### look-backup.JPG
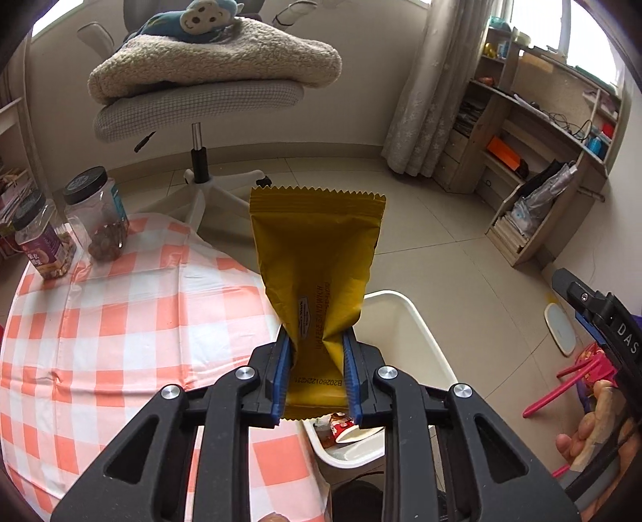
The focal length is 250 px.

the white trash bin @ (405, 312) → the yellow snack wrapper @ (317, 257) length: 328 mm
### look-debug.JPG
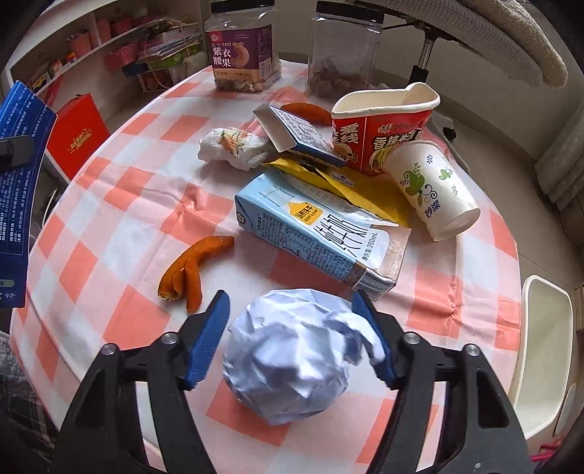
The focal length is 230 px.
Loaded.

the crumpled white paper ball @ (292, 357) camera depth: 72 mm
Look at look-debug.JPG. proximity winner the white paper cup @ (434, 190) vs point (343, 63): the white paper cup @ (434, 190)
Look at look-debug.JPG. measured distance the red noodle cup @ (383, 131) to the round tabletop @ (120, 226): 258 mm
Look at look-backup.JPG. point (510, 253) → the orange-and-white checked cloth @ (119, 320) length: 1428 mm
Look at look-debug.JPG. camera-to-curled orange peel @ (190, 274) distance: 143 mm
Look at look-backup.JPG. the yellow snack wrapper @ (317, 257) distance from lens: 106 mm
